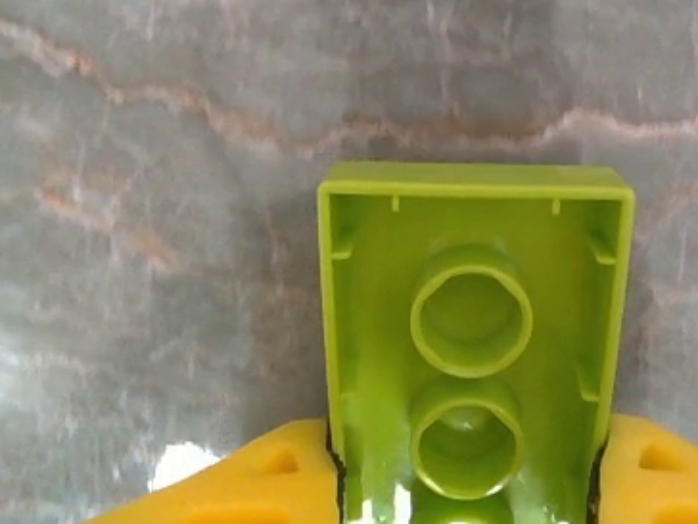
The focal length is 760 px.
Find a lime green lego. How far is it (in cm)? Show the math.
Pixel: (474, 302)
Opposite edges: (328, 404), (608, 404)
Span in the image = 608 - 328 = 280 px
Physical span ~ 3.1 cm
Depth = focal length * physical span / span in the image = 760 * 3.1 / 280 = 8.4 cm
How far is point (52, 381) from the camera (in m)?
0.10
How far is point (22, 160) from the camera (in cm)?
9.1
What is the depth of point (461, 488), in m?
0.09
